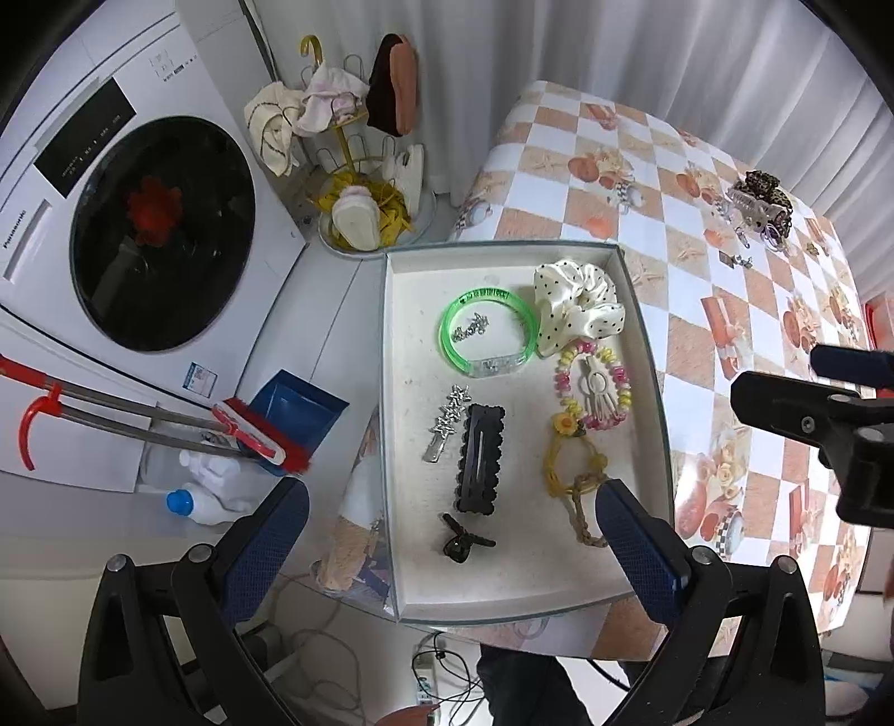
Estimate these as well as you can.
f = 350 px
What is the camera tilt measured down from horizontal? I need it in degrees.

70°

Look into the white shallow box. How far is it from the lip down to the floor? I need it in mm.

24 millimeters

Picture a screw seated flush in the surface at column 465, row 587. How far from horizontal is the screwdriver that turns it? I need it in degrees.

87°

